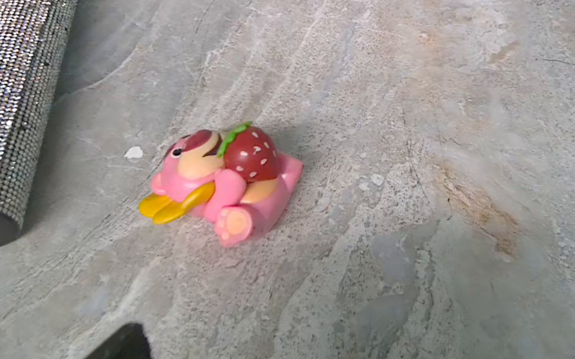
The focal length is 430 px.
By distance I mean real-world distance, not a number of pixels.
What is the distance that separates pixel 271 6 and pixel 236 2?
0.02 meters

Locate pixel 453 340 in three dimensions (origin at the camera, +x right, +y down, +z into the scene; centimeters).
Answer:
(6.6, 5.8, 17.5)

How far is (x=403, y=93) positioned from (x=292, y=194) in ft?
0.29

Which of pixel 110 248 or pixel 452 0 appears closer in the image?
pixel 110 248

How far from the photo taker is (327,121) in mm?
232

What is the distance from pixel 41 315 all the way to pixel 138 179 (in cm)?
6.1

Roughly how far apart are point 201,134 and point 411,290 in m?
0.11

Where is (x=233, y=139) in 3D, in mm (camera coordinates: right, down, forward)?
(-22, -17, 191)

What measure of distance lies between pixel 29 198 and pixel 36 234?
19 millimetres

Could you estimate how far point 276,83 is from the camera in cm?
24.9

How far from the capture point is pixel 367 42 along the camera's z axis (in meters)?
0.27

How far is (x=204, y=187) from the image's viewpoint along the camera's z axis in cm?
18.9

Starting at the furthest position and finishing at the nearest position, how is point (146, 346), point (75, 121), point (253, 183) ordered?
point (75, 121), point (253, 183), point (146, 346)

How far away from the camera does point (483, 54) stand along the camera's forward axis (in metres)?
0.25

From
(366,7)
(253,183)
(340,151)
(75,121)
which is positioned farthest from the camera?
(366,7)

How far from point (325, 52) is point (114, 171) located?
0.427 feet

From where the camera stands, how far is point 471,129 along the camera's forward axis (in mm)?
225

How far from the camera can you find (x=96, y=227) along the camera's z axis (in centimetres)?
21.1

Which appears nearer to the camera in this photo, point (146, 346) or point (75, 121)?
point (146, 346)

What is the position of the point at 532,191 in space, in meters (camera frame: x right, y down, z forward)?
(0.122, 0.006, 0.204)

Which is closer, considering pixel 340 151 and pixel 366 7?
pixel 340 151

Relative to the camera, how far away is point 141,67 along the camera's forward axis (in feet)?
0.86

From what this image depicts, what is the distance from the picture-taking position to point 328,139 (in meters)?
0.23
